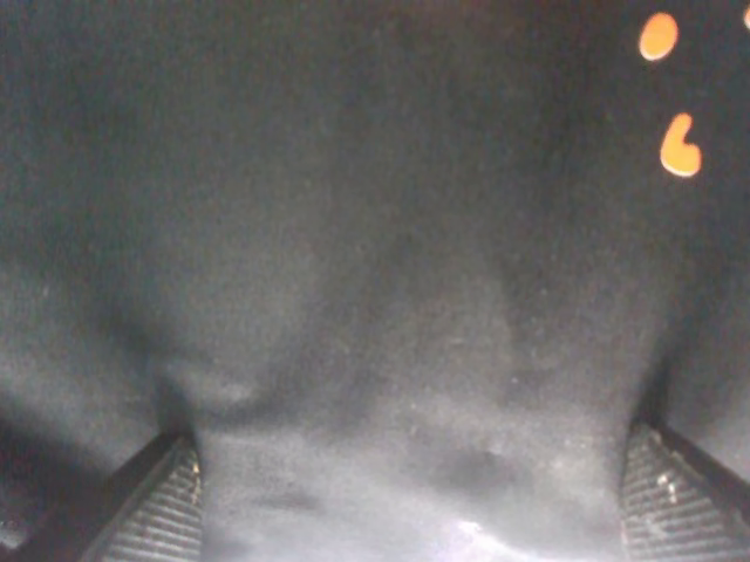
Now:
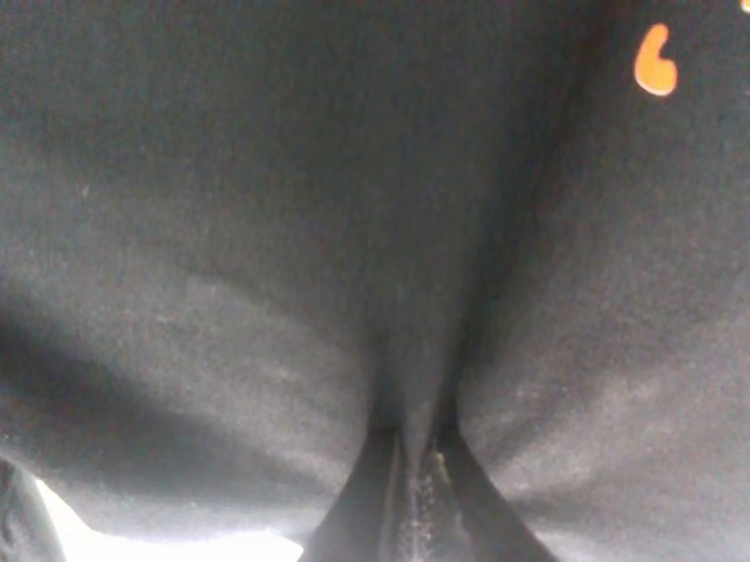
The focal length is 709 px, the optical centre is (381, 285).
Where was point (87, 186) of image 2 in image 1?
[50, 284]
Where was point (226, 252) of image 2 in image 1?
[187, 334]
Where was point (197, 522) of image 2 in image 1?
out of view
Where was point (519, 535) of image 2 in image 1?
on the gripper
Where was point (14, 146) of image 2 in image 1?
out of view
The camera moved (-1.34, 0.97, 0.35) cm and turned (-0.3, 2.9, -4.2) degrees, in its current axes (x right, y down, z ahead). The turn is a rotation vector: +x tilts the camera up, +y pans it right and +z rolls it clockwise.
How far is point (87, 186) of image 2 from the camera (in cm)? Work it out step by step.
Same point in image 1: (50, 284)
Lens distortion: small
Corrected for the turn = (50, 284) rotated by (0.3, -2.9, 4.2) degrees = (6, 254)
Shift in x = 6 - 87 = -81 px
Pixels from centre = 6 - 381 = -375 px
Depth = (focal length · move right - pixels from centre · move ahead) / shift = (709 · (-1.34) - (-375) · 0.35) / (-81) = (-950.06 - (-131.25)) / (-81) = -818.81 / (-81) = 10.1 cm
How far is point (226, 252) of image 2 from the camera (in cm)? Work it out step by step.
Same point in image 1: (187, 334)
Lens distortion: small
Corrected for the turn = (187, 334) rotated by (0.3, -2.9, 4.2) degrees = (145, 315)
Shift in x = 145 - 226 = -81 px
Pixels from centre = 145 - 381 = -236 px
Depth = (focal length · move right - pixels from centre · move ahead) / shift = (709 · (-1.34) - (-236) · 0.35) / (-81) = (-950.06 - (-82.6)) / (-81) = -867.46 / (-81) = 10.7 cm
